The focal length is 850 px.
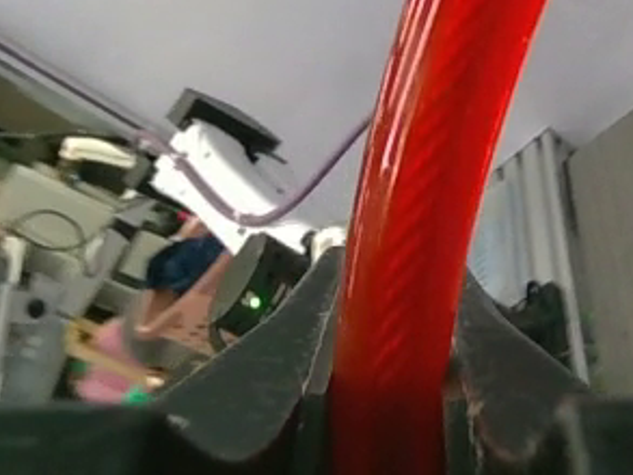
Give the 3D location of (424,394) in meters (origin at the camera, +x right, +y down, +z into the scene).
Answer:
(0.011, 0.016, 0.089)

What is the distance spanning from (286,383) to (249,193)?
0.544 metres

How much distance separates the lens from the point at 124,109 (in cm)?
95.1

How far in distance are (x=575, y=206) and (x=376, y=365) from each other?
0.751m

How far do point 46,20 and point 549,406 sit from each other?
2.915 feet

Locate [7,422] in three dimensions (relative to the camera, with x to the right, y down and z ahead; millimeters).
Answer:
(-12, 7, 36)

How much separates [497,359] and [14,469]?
0.215 feet

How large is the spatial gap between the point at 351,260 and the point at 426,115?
0.058ft

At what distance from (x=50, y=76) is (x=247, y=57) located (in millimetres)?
211

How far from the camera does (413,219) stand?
0.271 feet

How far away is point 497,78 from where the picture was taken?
0.256 ft

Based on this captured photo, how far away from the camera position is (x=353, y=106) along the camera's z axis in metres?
0.911

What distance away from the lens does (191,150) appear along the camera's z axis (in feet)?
2.203

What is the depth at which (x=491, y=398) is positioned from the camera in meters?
0.081

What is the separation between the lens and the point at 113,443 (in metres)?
0.037

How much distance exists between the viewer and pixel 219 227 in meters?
0.634

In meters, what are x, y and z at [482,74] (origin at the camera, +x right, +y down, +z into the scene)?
(0.016, -0.015, 0.078)

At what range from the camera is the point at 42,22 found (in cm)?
88.4
